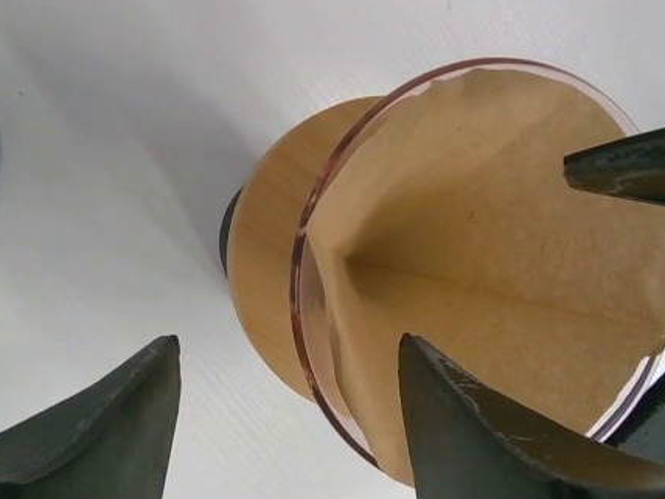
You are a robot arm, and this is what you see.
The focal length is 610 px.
the brown filter at (451, 235) horizontal side vs hand: Right.
the brown filter at (451, 235) range from camera: 20.9 centimetres.
